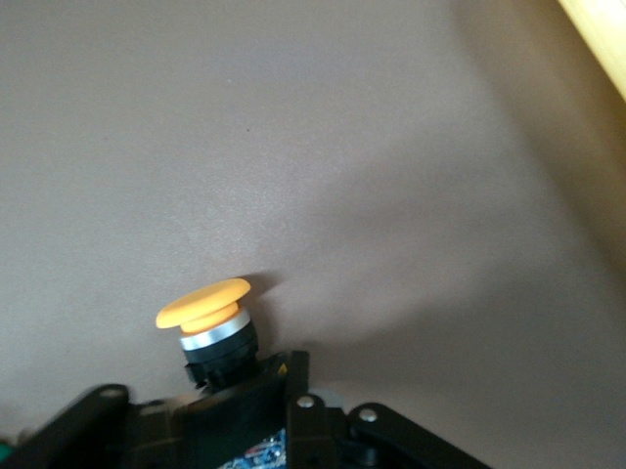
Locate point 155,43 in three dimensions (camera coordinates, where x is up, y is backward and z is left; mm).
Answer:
(88, -172, 73)

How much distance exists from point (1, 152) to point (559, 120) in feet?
0.839

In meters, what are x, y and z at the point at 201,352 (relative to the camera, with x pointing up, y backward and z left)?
(-0.046, -0.150, 0.046)

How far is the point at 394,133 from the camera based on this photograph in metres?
0.160

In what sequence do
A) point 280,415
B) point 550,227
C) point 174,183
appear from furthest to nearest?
1. point 174,183
2. point 550,227
3. point 280,415

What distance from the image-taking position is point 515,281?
158mm

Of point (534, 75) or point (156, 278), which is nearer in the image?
point (534, 75)

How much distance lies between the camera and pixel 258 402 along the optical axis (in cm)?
11.8

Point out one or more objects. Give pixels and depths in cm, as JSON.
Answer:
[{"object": "yellow button", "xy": [208, 324], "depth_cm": 15.3}]

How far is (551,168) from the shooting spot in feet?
0.495

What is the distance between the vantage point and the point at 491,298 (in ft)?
0.524

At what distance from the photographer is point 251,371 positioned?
0.155 meters

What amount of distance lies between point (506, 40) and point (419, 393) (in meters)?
0.152

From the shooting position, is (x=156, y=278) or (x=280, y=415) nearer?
(x=280, y=415)

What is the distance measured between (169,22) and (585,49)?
174mm

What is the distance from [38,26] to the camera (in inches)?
7.04

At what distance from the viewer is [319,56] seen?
0.532ft

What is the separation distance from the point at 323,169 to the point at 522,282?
9.7 centimetres
